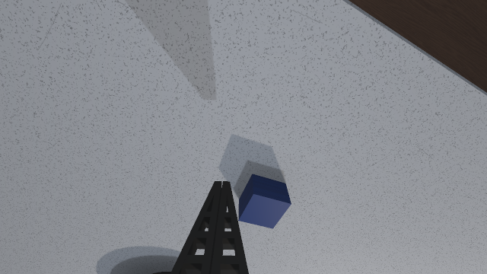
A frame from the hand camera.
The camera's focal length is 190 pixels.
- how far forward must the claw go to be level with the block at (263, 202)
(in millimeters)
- That'd be 28 mm.
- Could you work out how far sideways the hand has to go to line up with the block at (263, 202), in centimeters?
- Approximately 3.0 cm to the right.
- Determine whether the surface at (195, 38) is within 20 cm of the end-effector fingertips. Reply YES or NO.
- YES
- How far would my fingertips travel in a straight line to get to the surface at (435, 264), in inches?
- 14.2 in.
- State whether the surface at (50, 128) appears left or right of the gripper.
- Confirmed: left.
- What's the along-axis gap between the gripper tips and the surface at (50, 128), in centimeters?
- The surface at (50, 128) is 5.5 cm ahead.
